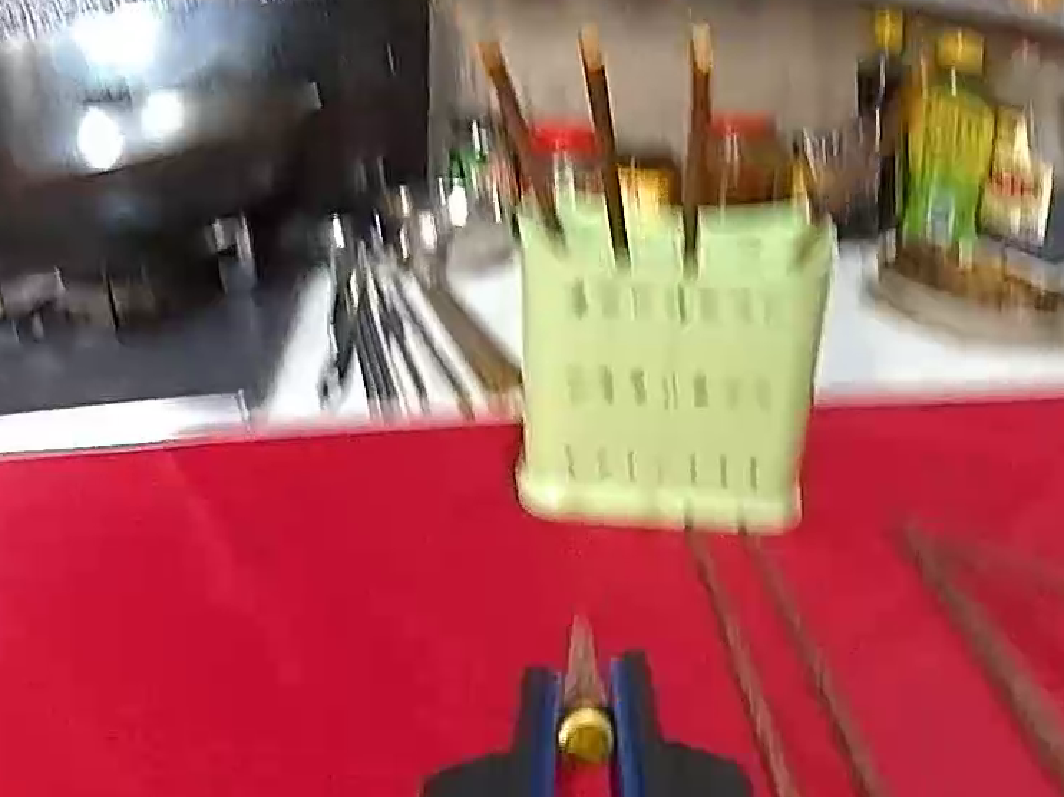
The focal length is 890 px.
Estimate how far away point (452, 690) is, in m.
0.32
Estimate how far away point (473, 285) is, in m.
0.73
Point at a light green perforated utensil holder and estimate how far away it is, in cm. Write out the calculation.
Location: (667, 384)
Edges: (524, 359), (814, 368)
Apparent size = sqrt((814 - 524)^2 + (368 - 359)^2) = 290 px
Real size: about 13.2 cm
Distance from the camera = focal length * real size / apparent size = 890 * 13.2 / 290 = 40.5 cm
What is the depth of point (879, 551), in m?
0.41
